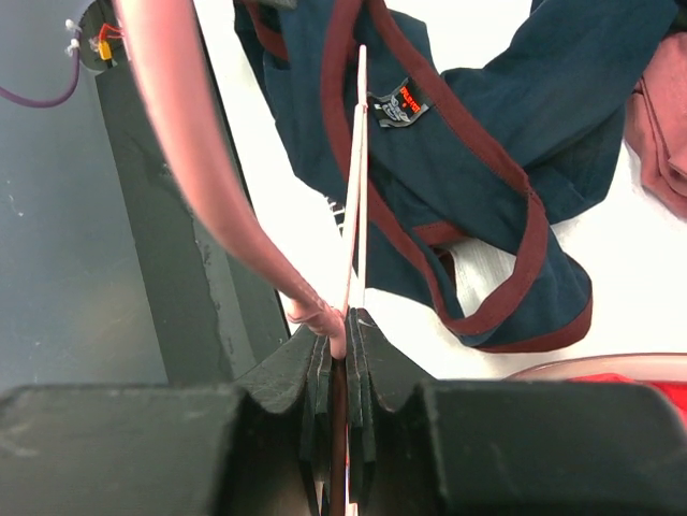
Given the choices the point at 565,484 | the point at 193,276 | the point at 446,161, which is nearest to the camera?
the point at 565,484

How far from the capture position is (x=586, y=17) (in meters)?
0.282

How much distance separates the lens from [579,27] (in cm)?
28.4

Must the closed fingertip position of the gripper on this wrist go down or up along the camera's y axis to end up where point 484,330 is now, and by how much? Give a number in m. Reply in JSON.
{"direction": "down", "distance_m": 0.025}

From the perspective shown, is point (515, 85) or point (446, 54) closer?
point (515, 85)

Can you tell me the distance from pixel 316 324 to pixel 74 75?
0.525m

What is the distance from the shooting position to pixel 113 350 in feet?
1.410

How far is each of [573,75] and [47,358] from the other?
1.807 feet

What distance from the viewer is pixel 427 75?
303mm

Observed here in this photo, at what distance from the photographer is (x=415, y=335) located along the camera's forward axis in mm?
361

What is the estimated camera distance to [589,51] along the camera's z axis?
279mm

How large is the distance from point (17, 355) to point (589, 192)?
22.44 inches

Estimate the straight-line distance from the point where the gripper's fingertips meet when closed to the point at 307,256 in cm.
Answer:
24.4

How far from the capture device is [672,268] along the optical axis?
32.1cm

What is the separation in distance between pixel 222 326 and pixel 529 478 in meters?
0.399

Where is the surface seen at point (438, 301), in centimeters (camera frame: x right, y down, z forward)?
(6.2, 2.9, 27.0)

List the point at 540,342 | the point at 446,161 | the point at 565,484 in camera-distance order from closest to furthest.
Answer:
1. the point at 565,484
2. the point at 540,342
3. the point at 446,161

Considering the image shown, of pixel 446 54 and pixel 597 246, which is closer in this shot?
pixel 597 246

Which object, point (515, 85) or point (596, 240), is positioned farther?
point (596, 240)

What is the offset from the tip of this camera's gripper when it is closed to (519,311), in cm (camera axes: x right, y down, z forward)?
(10.8, 1.4, 10.1)

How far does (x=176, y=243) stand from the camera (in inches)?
16.72

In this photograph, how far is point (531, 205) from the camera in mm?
243

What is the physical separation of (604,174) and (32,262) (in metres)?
0.557

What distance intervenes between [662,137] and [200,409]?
37.6 cm

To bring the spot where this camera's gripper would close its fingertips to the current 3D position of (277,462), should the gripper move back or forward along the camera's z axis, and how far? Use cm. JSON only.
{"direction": "back", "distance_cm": 9.8}

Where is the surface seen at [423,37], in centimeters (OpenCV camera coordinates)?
(6.6, -17.6, 33.7)

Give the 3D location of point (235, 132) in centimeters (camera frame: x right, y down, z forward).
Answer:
(-10.6, -12.4, 42.2)
